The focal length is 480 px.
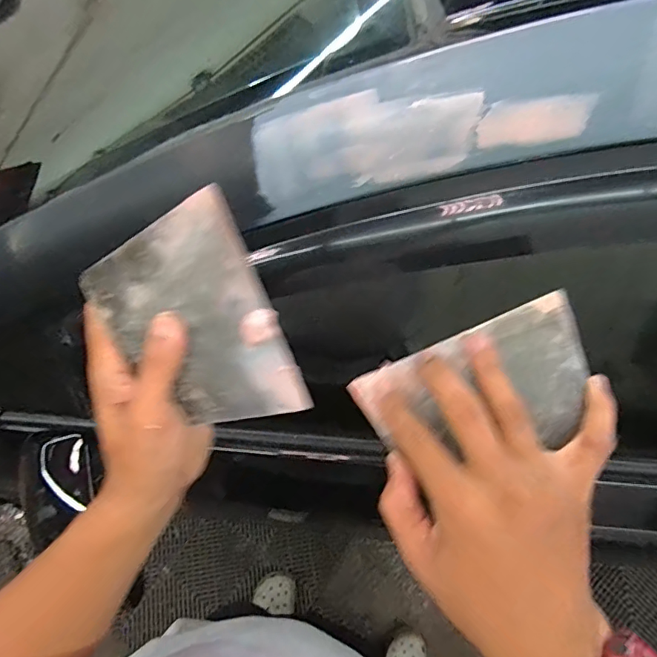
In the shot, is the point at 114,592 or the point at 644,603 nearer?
the point at 114,592

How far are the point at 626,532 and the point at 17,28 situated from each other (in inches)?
60.15

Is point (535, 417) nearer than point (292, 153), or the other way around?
point (535, 417)

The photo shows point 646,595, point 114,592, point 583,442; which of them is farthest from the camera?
point 646,595

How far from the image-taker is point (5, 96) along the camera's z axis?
3.798ft

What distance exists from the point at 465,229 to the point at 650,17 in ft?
0.53

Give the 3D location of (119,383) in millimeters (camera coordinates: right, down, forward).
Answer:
(-132, 35, 304)

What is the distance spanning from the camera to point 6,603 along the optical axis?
33.9cm

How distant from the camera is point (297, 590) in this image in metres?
1.39

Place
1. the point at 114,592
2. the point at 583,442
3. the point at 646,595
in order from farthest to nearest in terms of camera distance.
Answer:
the point at 646,595
the point at 114,592
the point at 583,442

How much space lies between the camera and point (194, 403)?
0.32 m

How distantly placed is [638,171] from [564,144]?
0.173ft

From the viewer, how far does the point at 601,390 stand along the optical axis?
288 millimetres

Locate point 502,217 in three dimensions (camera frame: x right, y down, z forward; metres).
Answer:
(0.129, -0.082, 0.357)

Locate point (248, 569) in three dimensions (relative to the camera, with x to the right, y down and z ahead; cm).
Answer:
(-23.3, 69.6, 139.6)

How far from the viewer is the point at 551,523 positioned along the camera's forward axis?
0.26m

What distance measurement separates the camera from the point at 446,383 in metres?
0.28

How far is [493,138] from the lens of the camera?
1.039 feet

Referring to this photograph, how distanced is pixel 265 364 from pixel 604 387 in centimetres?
20.7

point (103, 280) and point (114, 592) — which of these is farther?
point (114, 592)

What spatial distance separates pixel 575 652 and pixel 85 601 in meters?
0.31

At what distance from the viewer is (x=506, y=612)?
0.825ft

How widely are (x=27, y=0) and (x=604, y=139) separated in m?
1.29
